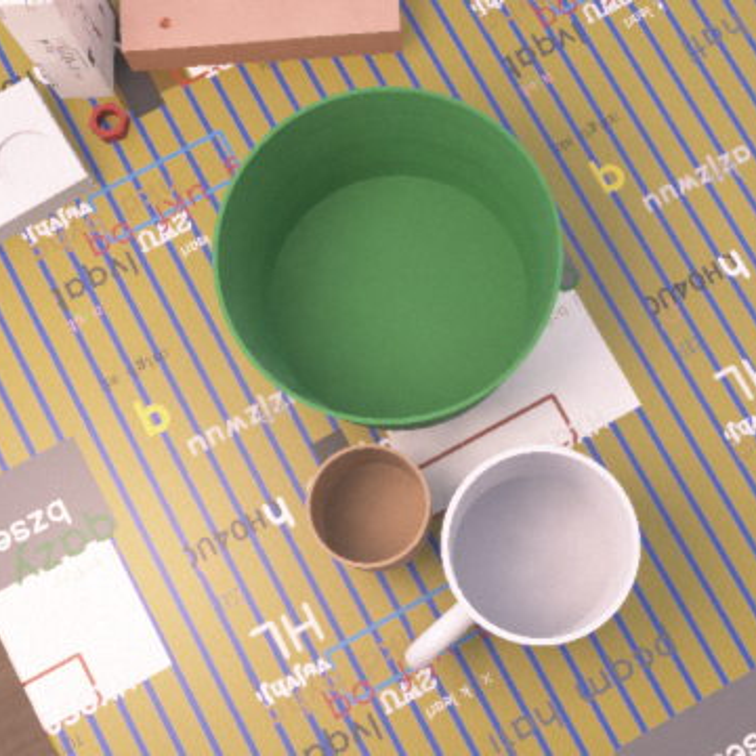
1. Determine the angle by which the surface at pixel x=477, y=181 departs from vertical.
7 deg
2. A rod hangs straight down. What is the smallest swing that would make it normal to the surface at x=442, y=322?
0 deg
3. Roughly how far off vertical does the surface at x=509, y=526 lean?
90 deg
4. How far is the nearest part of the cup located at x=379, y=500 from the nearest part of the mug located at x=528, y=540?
0.007 metres
